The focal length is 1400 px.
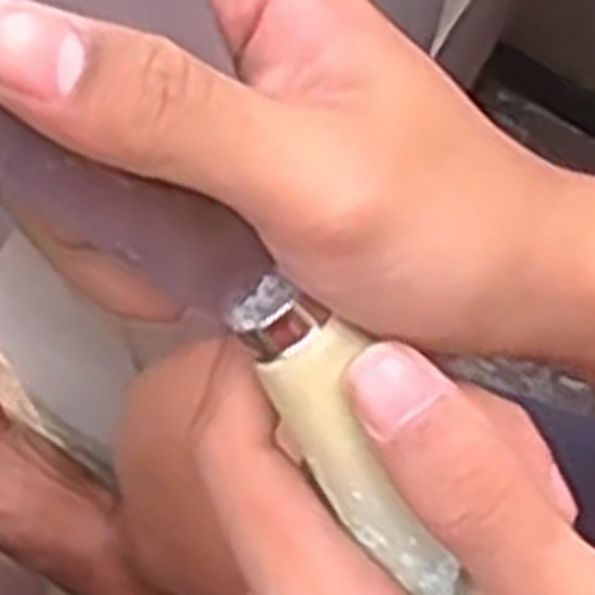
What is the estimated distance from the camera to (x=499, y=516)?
0.813ft

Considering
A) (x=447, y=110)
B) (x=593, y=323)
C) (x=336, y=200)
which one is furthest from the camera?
(x=593, y=323)

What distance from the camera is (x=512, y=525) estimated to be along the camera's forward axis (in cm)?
24.8

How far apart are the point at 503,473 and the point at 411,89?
0.070 meters

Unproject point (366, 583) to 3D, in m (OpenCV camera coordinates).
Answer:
(0.013, 0.053, 0.265)

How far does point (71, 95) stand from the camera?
0.220m

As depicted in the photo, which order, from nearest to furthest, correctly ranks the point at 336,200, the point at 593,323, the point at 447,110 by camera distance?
the point at 336,200, the point at 447,110, the point at 593,323

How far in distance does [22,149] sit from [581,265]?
10.9 centimetres

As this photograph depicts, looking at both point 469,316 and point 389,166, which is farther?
point 469,316

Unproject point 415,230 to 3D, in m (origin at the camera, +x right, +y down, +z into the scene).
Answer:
(0.020, -0.011, 0.238)

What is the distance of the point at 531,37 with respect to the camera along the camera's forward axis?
1591 mm

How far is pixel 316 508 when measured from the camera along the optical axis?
0.267 meters

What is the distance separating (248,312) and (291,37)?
5.0cm

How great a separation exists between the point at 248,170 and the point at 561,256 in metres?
0.070

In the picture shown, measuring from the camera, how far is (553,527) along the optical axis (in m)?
0.251

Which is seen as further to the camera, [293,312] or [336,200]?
[293,312]

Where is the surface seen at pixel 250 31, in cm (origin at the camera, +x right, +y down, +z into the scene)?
(-0.8, -4.7, 24.3)

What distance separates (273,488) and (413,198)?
0.212ft

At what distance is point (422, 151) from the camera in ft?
0.788

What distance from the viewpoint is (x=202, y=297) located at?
0.252 meters

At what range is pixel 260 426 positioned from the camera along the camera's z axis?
0.266 m
